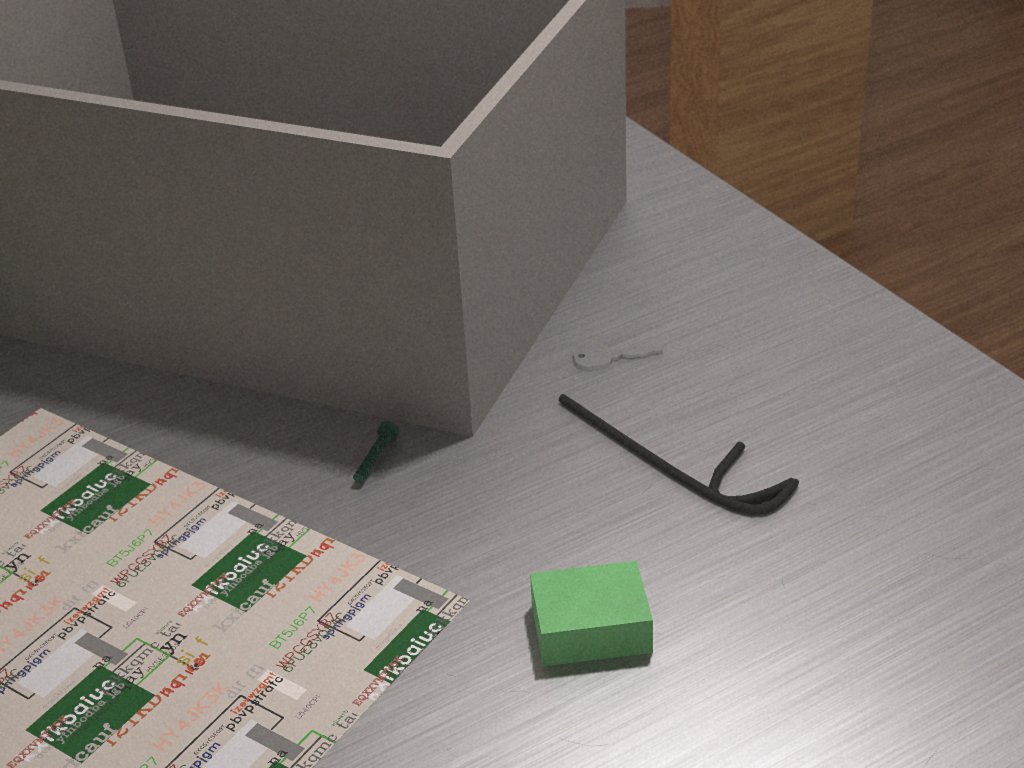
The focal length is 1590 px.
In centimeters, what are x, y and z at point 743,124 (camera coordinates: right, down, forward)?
(34.9, -39.1, 239.3)

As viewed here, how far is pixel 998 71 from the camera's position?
3081mm

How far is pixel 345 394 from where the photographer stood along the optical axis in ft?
2.873

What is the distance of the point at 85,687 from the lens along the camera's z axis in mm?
724

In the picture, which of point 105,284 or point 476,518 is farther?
point 105,284

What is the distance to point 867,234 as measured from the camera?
2.630 meters

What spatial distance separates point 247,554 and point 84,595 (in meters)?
0.080

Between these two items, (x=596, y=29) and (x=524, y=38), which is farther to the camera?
(x=524, y=38)

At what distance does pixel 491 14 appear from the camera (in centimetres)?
99.4

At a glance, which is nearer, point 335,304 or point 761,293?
point 335,304

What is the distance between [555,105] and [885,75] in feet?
7.745

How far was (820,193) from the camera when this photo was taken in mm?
2561

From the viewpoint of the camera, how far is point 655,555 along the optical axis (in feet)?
2.547

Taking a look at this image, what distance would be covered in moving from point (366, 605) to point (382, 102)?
1.396 ft

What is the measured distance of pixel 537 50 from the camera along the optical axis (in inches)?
33.32

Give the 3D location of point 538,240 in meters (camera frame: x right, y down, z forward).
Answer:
(0.015, -0.081, 0.897)

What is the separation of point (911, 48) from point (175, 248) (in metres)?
2.589
